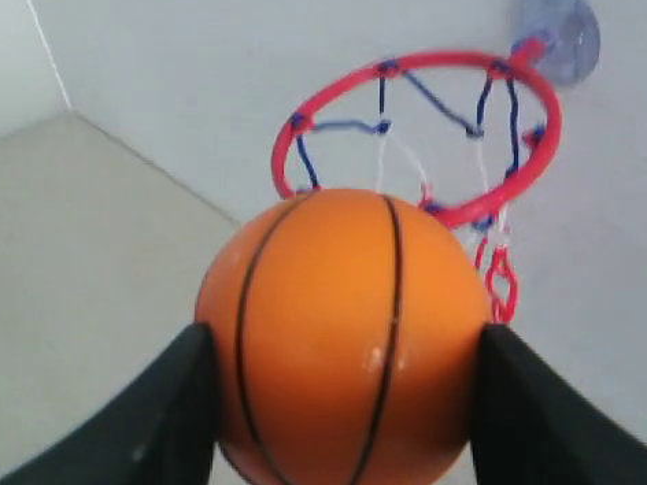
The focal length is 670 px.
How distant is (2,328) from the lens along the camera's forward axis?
552mm

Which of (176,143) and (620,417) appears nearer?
(620,417)

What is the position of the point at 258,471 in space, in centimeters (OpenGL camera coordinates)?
(-1.0, -3.7, -11.4)

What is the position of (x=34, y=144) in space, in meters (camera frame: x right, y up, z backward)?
(-0.349, 0.120, -0.831)

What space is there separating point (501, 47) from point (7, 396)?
0.407 meters

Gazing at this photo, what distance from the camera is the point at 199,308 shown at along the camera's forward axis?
0.120m

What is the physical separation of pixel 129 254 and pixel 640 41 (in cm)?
47.3

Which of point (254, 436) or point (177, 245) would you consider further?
point (177, 245)

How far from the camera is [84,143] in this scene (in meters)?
0.809

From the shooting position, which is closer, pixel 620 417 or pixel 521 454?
pixel 521 454

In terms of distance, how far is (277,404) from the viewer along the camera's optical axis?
10.6 cm

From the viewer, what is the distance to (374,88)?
34.8 centimetres

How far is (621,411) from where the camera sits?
320 mm

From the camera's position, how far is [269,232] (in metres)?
0.116

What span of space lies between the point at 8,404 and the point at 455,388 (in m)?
0.449

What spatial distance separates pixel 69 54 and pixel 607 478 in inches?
32.21

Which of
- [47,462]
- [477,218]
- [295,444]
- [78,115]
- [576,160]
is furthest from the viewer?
[78,115]

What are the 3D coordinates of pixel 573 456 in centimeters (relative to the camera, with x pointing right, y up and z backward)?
(2.8, -2.4, -7.8)

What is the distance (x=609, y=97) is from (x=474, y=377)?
178 millimetres

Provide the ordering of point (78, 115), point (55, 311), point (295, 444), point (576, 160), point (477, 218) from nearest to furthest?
point (295, 444) < point (477, 218) < point (576, 160) < point (55, 311) < point (78, 115)

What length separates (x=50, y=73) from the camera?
0.862m

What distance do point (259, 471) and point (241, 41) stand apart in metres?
0.380

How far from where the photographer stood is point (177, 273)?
0.567 m
